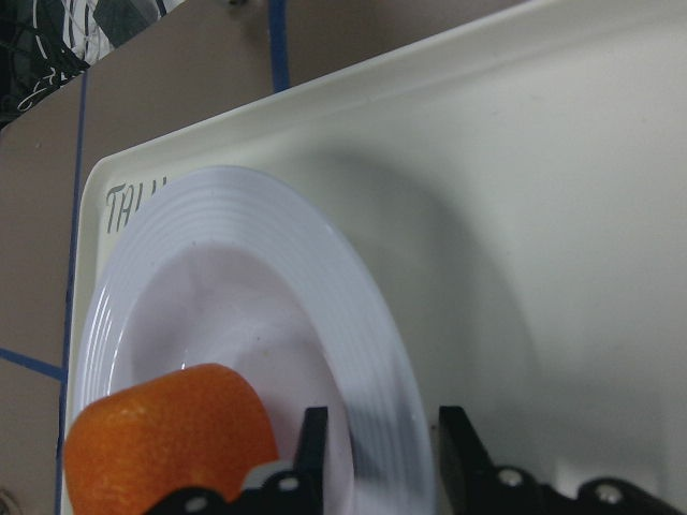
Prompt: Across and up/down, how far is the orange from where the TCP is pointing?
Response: Translate 6.2 cm left and 0.4 cm up.

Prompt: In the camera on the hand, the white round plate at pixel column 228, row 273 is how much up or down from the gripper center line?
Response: Around 4.6 cm up, I think.

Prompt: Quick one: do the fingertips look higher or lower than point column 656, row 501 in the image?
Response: In the image, the fingertips appear higher than point column 656, row 501.

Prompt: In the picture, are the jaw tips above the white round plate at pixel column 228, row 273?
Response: No.

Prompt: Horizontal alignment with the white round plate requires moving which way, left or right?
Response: Looks like left.

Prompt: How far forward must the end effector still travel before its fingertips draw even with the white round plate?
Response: 5.1 cm in the pointing direction.

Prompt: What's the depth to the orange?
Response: Maybe 15.7 cm.

